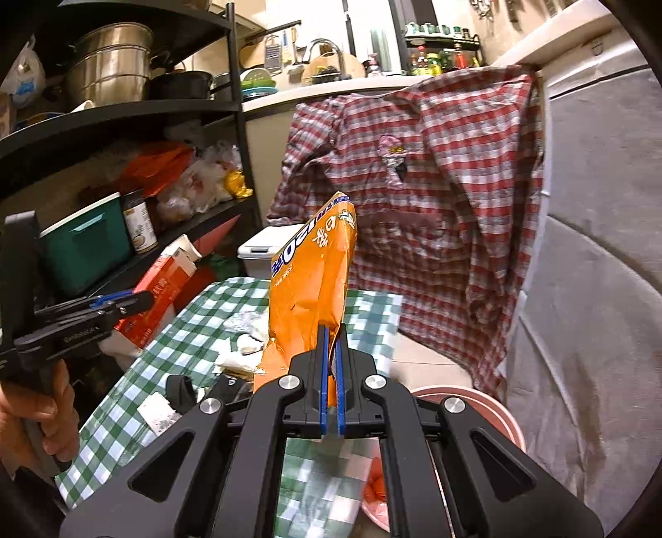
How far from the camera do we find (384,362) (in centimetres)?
37.5

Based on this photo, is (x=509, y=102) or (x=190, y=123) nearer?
(x=509, y=102)

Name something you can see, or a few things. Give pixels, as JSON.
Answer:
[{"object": "orange bag", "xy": [308, 297]}]

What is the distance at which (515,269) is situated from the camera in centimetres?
41.6

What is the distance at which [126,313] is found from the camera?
15.8cm

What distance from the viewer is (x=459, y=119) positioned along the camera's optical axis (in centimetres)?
40.3

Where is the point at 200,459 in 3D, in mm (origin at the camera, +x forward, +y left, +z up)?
(44, 33, -47)

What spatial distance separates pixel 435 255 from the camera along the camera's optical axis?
621mm

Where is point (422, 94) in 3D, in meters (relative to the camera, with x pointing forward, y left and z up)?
(0.460, -0.213, 0.411)

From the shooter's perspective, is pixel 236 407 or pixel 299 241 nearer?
pixel 236 407

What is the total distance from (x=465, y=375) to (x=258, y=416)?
771 millimetres

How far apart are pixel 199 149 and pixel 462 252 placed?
981 mm

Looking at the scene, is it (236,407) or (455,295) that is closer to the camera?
(236,407)

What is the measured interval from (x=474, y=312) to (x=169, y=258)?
1.986 feet

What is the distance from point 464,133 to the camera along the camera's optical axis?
0.405 m

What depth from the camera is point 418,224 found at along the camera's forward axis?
24.63 inches

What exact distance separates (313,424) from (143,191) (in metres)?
0.682

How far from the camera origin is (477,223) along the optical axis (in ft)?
1.453
